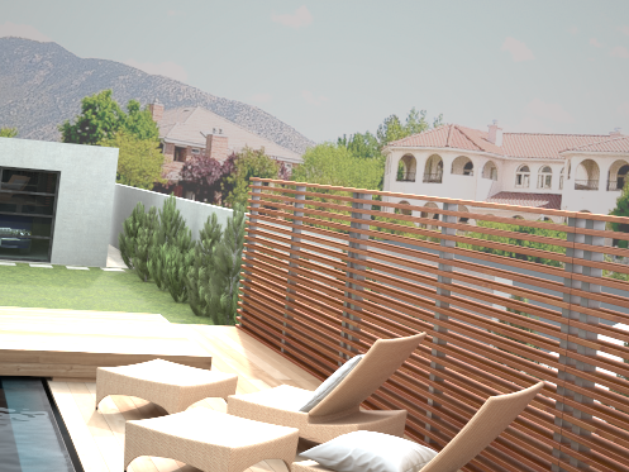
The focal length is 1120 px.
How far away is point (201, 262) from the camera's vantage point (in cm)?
1892

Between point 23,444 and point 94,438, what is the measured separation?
0.48 m

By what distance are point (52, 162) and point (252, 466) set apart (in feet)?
65.1

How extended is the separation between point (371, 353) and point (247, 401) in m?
1.00

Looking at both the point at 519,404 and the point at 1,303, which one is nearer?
the point at 519,404

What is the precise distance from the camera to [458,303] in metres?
7.75

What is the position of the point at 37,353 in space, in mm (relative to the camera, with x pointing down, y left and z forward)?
(917, 2205, 9187)

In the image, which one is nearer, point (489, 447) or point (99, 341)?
point (489, 447)

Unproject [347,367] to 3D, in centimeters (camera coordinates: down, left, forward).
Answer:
(83, -21, 742)

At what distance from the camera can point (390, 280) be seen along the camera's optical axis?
29.4 ft

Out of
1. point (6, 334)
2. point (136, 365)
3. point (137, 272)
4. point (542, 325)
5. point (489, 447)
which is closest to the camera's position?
point (542, 325)

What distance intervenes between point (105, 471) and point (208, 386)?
1.56 m

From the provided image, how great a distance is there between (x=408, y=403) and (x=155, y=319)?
12.3ft

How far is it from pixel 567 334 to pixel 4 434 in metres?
3.63

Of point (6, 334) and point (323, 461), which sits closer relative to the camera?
point (323, 461)

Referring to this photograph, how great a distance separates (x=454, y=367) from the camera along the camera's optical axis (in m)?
7.75

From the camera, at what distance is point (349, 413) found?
313 inches

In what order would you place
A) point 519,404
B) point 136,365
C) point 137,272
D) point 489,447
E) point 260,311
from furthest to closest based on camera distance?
point 137,272, point 260,311, point 136,365, point 489,447, point 519,404

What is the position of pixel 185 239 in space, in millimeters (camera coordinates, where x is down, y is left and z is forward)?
(51, 2359, 20741)

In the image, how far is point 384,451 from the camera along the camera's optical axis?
19.8 ft

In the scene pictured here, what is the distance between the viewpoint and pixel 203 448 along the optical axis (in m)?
6.48

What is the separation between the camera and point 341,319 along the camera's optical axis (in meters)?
9.96

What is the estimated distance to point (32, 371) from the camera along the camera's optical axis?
361 inches
